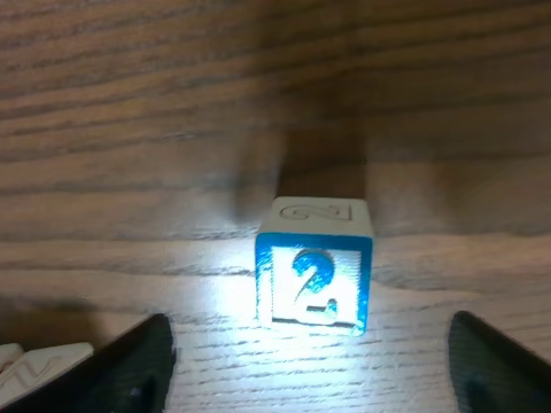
The correct sideways move for the gripper to avoid the cube located at x=45, y=363 is to the right.
From the camera's view, relative to the block located at x=315, y=234, the cube located at x=45, y=363 is on the left.
The way the cube located at x=45, y=363 must go, vertically in the frame, to land at the block located at x=315, y=234 is up.
